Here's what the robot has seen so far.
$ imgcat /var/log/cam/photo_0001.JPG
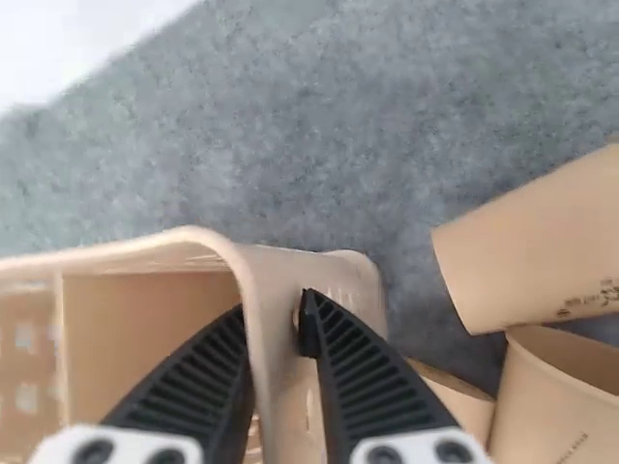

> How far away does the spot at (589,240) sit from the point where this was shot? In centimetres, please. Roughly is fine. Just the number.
16
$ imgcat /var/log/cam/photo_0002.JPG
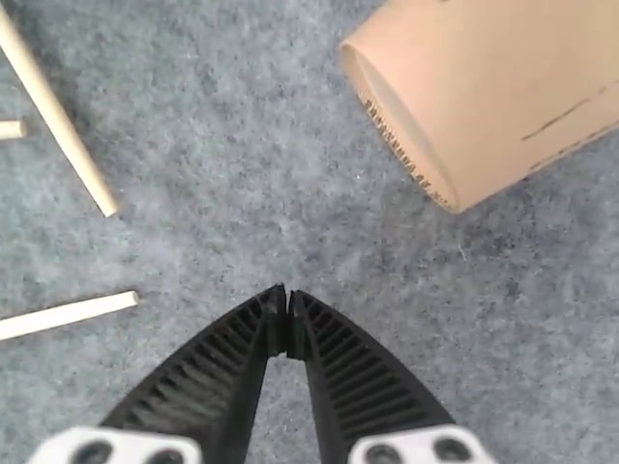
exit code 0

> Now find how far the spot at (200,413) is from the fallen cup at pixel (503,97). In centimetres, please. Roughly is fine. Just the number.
8
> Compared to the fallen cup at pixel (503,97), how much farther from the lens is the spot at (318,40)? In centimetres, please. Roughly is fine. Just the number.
5
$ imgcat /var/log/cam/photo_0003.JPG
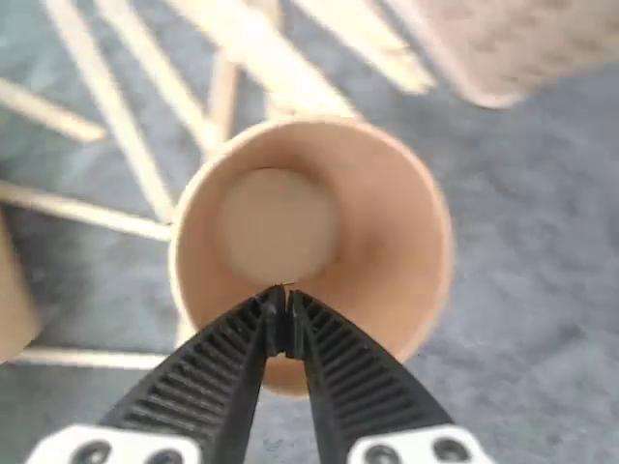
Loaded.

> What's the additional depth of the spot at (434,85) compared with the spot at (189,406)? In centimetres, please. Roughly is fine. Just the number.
11
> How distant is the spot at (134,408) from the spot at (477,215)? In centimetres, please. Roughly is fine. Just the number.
17
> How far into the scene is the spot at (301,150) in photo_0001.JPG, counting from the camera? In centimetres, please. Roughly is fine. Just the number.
27
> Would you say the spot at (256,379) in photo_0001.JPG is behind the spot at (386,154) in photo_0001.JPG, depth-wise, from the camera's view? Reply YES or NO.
NO.
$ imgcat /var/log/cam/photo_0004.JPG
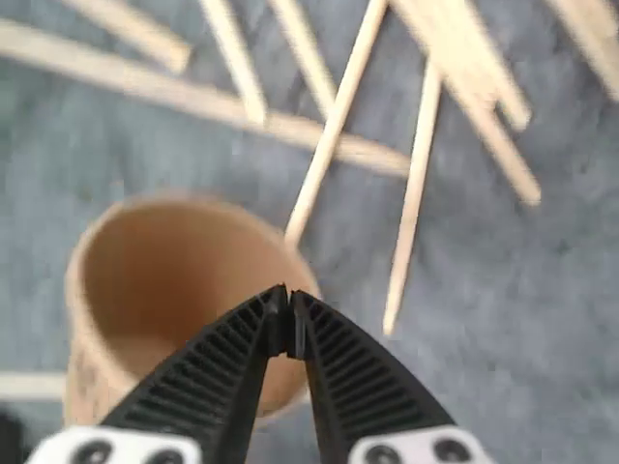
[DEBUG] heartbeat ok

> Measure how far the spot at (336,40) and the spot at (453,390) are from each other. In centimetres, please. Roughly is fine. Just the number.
16
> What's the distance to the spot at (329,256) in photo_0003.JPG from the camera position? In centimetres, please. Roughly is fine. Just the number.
20
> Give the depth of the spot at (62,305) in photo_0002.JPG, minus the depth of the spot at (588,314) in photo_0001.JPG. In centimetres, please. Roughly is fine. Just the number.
-4
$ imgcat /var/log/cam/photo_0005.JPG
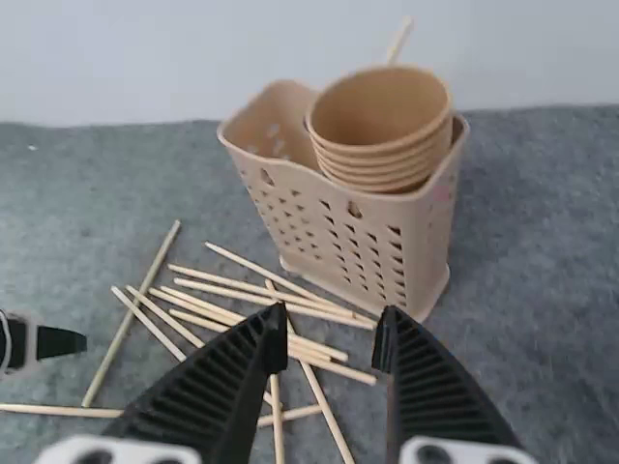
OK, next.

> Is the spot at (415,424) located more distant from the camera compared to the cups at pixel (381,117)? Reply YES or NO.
NO.
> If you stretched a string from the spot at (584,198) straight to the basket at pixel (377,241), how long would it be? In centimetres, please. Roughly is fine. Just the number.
23
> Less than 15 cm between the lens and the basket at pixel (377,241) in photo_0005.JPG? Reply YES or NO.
NO.
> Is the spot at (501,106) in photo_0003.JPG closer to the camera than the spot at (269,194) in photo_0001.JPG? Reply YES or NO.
YES.
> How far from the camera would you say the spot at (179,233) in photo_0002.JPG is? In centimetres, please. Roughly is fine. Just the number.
13
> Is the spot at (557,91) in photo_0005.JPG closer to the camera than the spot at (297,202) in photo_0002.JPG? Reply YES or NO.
NO.
